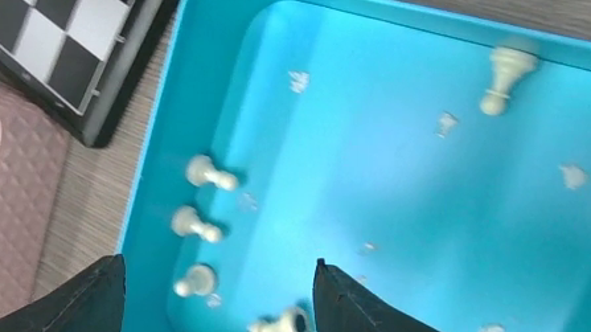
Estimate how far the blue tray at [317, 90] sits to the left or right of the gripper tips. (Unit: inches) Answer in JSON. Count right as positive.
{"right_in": 1.7}
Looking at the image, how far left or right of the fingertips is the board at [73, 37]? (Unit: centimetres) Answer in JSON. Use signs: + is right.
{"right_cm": -8.2}
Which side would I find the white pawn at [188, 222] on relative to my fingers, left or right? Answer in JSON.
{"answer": "left"}
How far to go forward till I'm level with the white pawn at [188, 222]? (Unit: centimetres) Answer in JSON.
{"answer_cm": 8.0}
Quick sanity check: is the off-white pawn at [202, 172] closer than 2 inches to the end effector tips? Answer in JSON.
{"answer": false}
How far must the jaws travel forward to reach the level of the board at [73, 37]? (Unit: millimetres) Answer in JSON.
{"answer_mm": 170}
